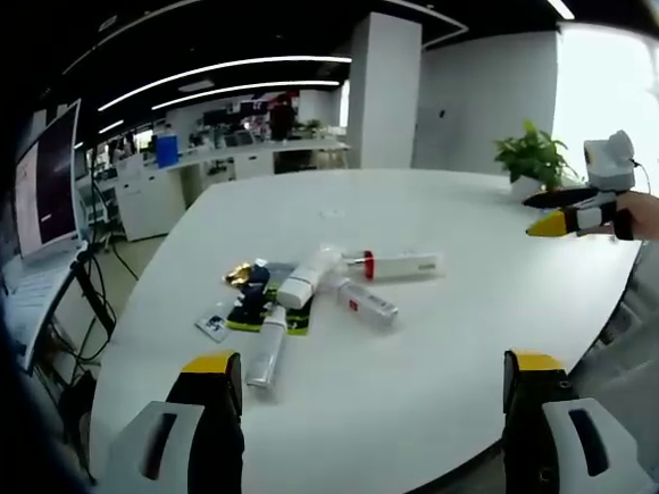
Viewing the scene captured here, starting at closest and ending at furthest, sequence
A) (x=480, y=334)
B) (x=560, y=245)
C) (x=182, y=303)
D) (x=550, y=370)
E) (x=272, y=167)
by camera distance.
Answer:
1. (x=550, y=370)
2. (x=480, y=334)
3. (x=182, y=303)
4. (x=560, y=245)
5. (x=272, y=167)

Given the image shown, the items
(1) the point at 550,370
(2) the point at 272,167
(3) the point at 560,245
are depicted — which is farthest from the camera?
(2) the point at 272,167

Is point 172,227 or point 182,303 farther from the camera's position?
point 172,227

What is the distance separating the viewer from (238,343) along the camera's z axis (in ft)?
0.890

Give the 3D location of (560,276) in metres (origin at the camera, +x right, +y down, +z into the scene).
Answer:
(0.497, 0.063, 0.339)

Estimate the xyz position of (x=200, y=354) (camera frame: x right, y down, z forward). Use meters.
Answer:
(-0.168, 0.132, 0.251)

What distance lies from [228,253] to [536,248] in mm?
736

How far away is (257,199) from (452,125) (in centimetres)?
294.9

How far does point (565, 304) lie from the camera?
0.873 ft

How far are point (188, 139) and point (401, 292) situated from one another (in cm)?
610.6

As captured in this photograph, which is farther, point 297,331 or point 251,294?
point 251,294

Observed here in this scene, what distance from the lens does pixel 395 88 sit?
2.304 metres

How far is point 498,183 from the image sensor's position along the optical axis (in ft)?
3.634

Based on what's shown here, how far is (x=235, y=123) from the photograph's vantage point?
415.8 centimetres

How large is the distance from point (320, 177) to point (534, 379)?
1.021 metres

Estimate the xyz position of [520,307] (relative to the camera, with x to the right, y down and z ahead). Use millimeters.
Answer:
(303, 98, 287)

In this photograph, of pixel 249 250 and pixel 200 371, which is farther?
pixel 249 250

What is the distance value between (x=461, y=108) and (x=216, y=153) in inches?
119.96

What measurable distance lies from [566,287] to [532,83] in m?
2.566

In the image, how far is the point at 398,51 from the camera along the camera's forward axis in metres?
2.041

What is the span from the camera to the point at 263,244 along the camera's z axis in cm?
49.3

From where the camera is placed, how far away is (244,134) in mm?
3168

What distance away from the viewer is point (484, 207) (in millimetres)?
713
